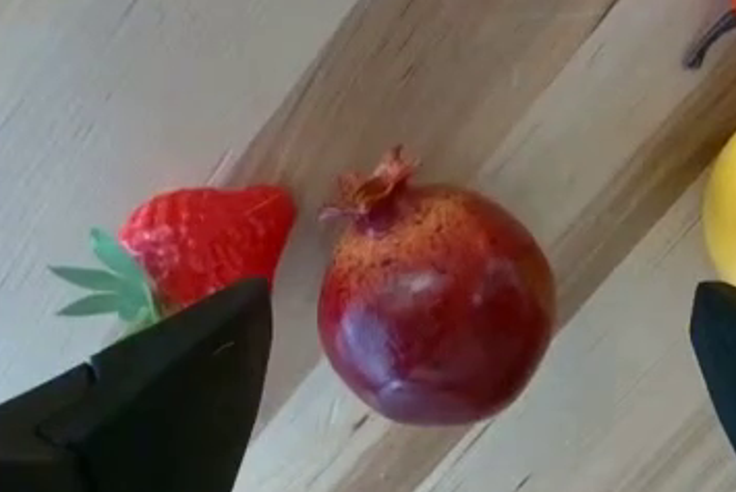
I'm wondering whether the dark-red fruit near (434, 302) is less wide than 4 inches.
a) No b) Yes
b)

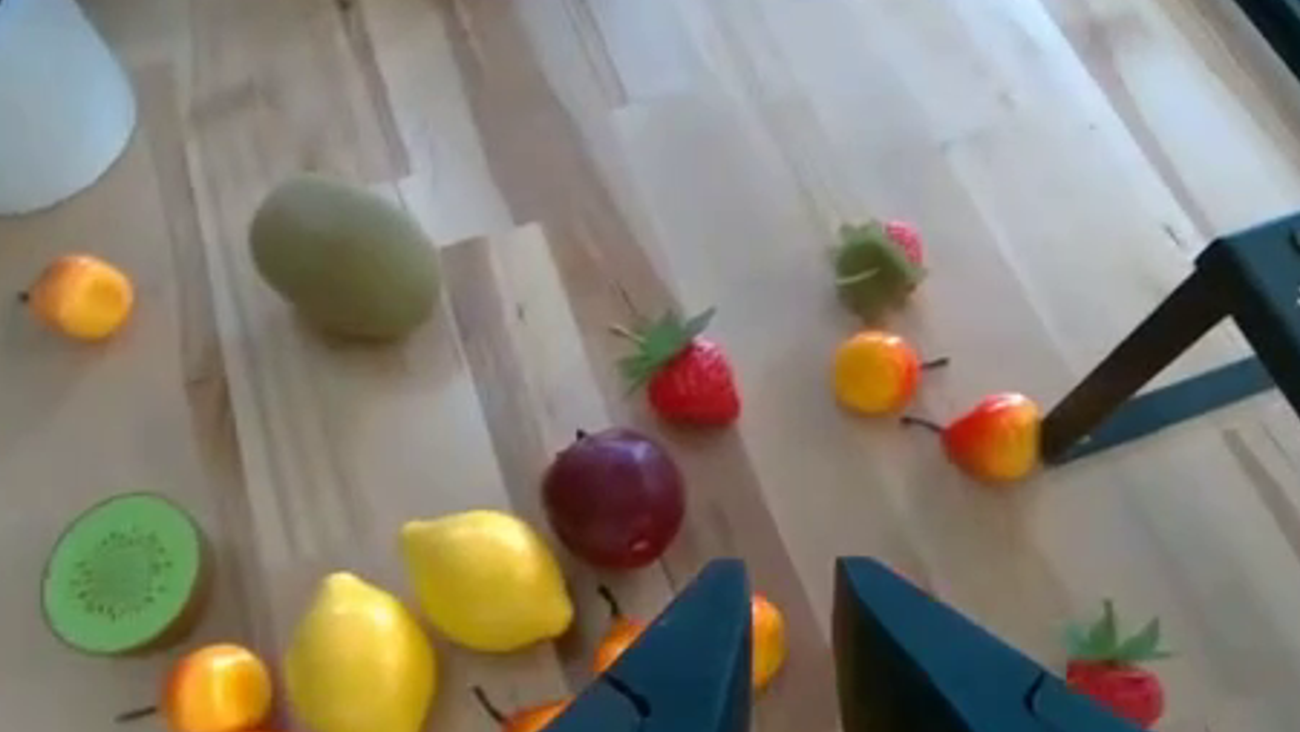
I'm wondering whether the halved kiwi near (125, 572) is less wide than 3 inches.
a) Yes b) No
a)

